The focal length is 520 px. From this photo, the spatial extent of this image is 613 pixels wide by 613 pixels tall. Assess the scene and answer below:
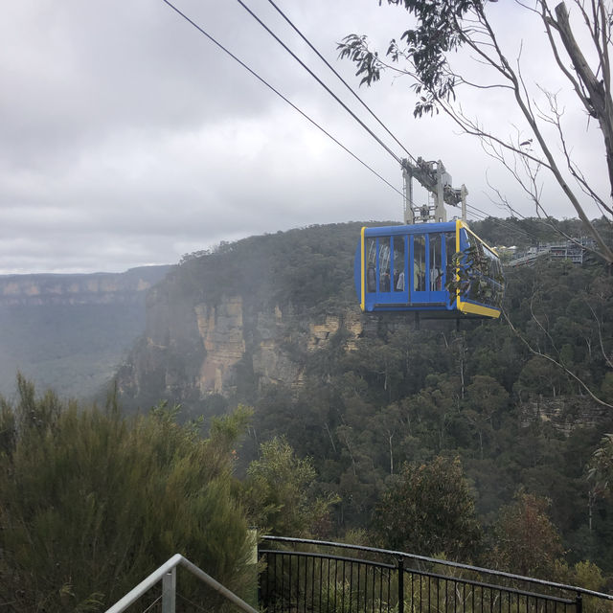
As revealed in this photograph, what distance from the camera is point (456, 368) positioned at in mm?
38312

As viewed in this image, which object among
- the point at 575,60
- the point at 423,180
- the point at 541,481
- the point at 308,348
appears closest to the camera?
the point at 575,60

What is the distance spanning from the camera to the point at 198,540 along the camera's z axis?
11.0ft

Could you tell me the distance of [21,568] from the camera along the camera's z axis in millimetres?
2938

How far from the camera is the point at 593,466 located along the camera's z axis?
12.4 ft

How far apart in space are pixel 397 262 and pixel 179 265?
234ft

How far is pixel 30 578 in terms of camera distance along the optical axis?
2904mm

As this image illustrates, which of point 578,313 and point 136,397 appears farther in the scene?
point 136,397

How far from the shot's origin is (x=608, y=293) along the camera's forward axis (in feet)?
92.1

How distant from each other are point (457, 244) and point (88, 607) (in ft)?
25.1

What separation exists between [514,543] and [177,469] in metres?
13.3

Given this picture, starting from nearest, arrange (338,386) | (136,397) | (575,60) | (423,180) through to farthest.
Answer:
(575,60) < (423,180) < (338,386) < (136,397)

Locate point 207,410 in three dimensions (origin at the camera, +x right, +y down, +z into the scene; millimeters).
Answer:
(-10989, 11520, 58031)

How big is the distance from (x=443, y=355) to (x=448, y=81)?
36.3m

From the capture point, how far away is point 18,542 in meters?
2.94

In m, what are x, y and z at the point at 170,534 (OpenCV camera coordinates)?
(-0.81, 1.36, 3.12)

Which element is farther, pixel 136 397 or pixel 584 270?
pixel 136 397

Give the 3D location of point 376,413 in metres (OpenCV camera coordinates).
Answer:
(4.89, 7.41, 36.34)

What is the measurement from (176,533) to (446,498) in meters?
9.44

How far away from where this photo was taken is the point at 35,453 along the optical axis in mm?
3363

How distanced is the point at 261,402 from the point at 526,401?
68.6ft

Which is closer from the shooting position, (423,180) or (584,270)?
(423,180)

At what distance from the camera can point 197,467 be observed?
4105 millimetres
